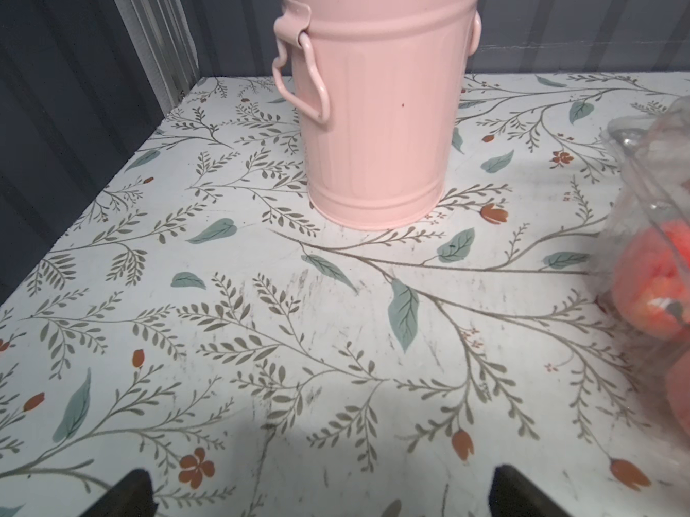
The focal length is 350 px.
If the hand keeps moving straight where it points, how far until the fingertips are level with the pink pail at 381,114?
The pink pail at 381,114 is 11.5 cm ahead.
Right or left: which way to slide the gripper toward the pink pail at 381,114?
right
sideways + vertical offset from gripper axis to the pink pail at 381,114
The gripper should go 2.9 cm right and 8.2 cm up.
